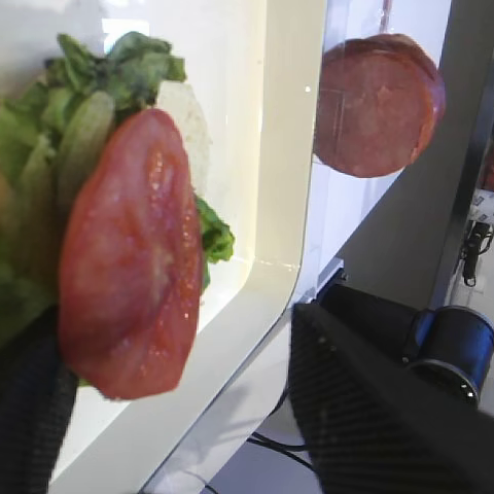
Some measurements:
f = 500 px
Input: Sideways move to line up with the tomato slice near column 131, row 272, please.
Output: Left by 0.5 inches
